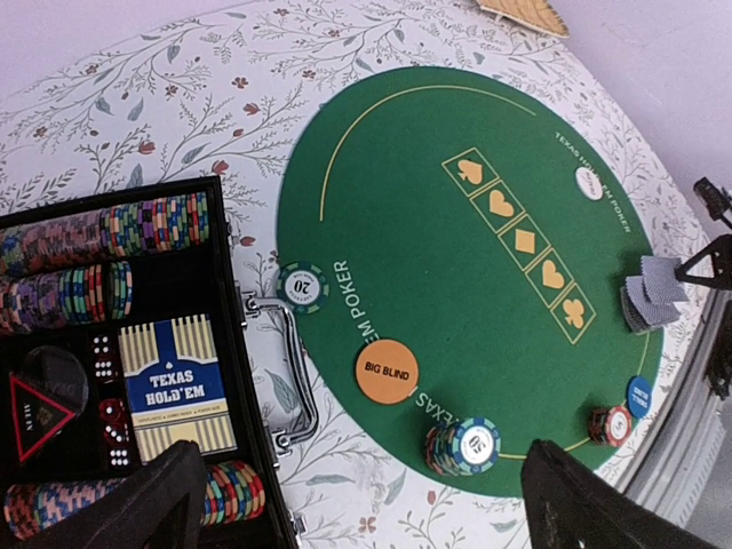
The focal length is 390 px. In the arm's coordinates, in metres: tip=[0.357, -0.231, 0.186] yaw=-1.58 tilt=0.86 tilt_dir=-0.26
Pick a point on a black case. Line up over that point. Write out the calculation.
Black case: pixel (189, 280)
Going straight down, the gripper lands at: (297, 435)
Offset right in the image ≈ -0.082 m
Offset up in the image ≈ 0.100 m
Image right, in the arm's axes = (cos(yaw), sin(yaw)) = (cos(-1.58), sin(-1.58)) = (-0.009, -1.000)
Image up, in the arm's axes = (-sin(yaw), cos(yaw)) = (1.000, -0.009)
Move = offset right × image right + offset up × image up = -0.082 × (-0.009, -1.000) + 0.100 × (1.000, -0.009) = (0.101, 0.081) m
New position = tip + move = (0.357, -0.231) + (0.101, 0.081) = (0.458, -0.150) m
Distance to move = √(0.101² + 0.081²) = 0.129 m
Lined up already (within 0.02 m)? 0.129 ≥ 0.02, so no
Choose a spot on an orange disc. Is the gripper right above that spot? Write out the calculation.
Orange disc: pixel (387, 368)
Going straight down, the gripper lands at: (297, 435)
Offset right in the image ≈ 0.067 m
Offset up in the image ≈ 0.050 m
Image right, in the arm's axes = (cos(yaw), sin(yaw)) = (cos(-1.58), sin(-1.58)) = (-0.009, -1.000)
Image up, in the arm's axes = (-sin(yaw), cos(yaw)) = (1.000, -0.009)
Move = offset right × image right + offset up × image up = 0.067 × (-0.009, -1.000) + 0.050 × (1.000, -0.009) = (0.049, -0.067) m
New position = tip + move = (0.357, -0.231) + (0.049, -0.067) = (0.406, -0.298) m
Distance to move = √(0.049² + (-0.067)²) = 0.083 m
Lined up (within 0.02 m)? 0.083 ≥ 0.02, so no
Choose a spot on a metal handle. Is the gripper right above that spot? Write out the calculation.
Metal handle: pixel (255, 305)
Going straight down, the gripper lands at: (297, 435)
Offset right in the image ≈ -0.033 m
Offset up in the image ≈ 0.086 m
Image right, in the arm's axes = (cos(yaw), sin(yaw)) = (cos(-1.58), sin(-1.58)) = (-0.009, -1.000)
Image up, in the arm's axes = (-sin(yaw), cos(yaw)) = (1.000, -0.009)
Move = offset right × image right + offset up × image up = -0.033 × (-0.009, -1.000) + 0.086 × (1.000, -0.009) = (0.086, 0.032) m
New position = tip + move = (0.357, -0.231) + (0.086, 0.032) = (0.443, -0.199) m
Distance to move = √(0.086² + 0.032²) = 0.092 m
Lined up (within 0.02 m)? 0.092 ≥ 0.02, so no
